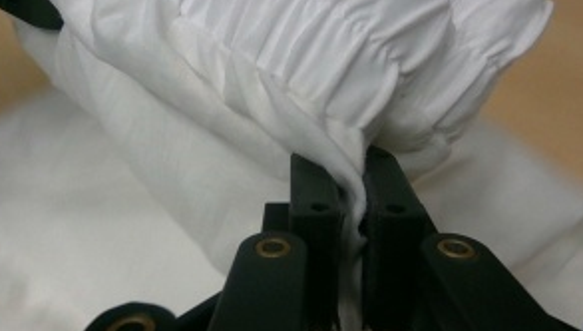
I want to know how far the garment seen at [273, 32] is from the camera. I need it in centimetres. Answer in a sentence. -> The range from the camera to the garment seen at [273, 32] is 9.7 cm.
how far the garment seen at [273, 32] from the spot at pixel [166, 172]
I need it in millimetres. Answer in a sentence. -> The actual distance between the garment seen at [273, 32] and the spot at pixel [166, 172] is close to 56 mm.
